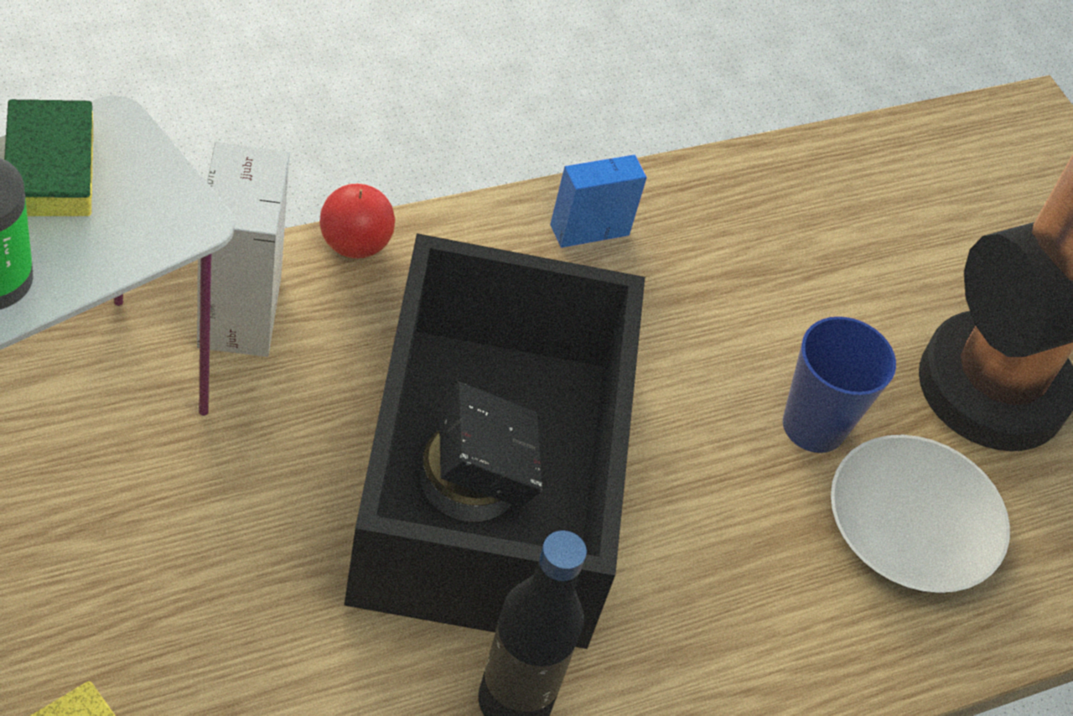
1. Guess how far the surface at (261, 319) is from the lens. Report lengths in m. Tell me briefly.
1.52 m from the camera.
2. Guess how far the box near (249, 248) is from the lens. Report lengths in m. Tell me briefly.
1.45 m from the camera.
3. Guess how far the cup near (843, 366) is from the lens. Report lengths in m. Tell me briefly.
1.59 m from the camera.
4. Guess how far the bowl near (920, 513) is from the lens. Report lengths in m. Tell me briefly.
1.57 m from the camera.
5. Guess how far the sponge near (52, 154) is from the lens. Report lengths in m. Tell me briefly.
1.31 m from the camera.
6. Guess how far the surface at (454, 684) is from the lens. Report lengths in m. Tell me briefly.
1.40 m from the camera.
7. How far does the camera sit from the surface at (206, 28) (m)? Tell me briefly.
Looks like 3.09 m.
8. Camera distance of the surface at (1057, 400) (m)? Tell me briefly.
Approximately 1.63 m.
